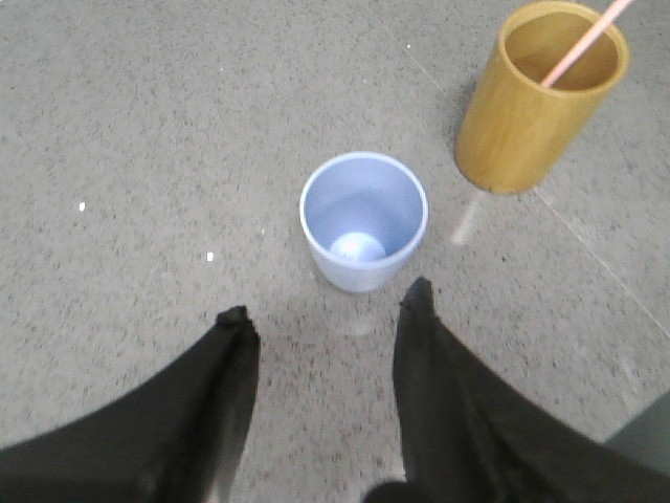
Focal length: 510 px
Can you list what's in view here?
A pale blue cup, a golden-brown cup with a pink stick in it, a speckled grey surface and dark gripper fingers.
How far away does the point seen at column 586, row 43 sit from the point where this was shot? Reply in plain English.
Estimated at 34.1 centimetres.
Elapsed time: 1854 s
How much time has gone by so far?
1854 seconds
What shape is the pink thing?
Long, thin and straight
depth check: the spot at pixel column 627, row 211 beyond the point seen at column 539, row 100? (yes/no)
Yes.
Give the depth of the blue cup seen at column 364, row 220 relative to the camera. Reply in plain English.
Around 40.0 centimetres.
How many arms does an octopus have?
Eight
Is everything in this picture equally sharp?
No, the dark gripper fingers close to the camera look blurry.
